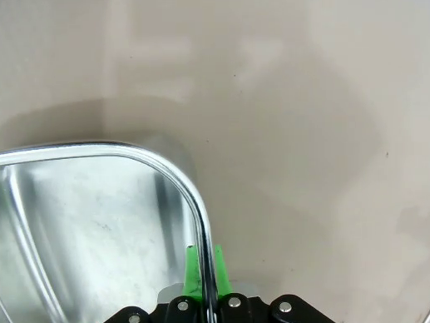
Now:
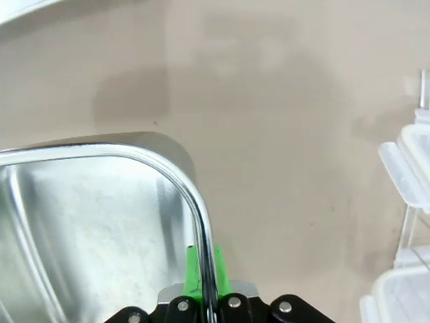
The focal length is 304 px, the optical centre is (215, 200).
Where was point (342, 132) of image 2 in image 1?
[383, 229]
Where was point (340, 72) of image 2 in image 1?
[404, 136]
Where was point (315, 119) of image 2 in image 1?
[350, 208]
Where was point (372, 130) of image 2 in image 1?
[423, 225]
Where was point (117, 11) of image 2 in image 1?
out of view
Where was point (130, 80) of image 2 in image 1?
[33, 111]
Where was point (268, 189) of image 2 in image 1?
hidden
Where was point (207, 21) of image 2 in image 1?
[182, 5]
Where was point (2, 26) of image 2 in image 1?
out of view
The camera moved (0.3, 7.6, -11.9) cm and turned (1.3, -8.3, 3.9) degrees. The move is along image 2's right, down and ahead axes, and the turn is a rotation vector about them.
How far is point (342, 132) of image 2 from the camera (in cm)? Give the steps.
Same point in image 1: (383, 229)
Lens distortion: too large to triangulate
Estimated depth ≈ 26.3 cm
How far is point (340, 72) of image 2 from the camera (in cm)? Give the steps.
Same point in image 1: (404, 136)
Lens distortion: too large to triangulate
Estimated depth ≈ 23.9 cm
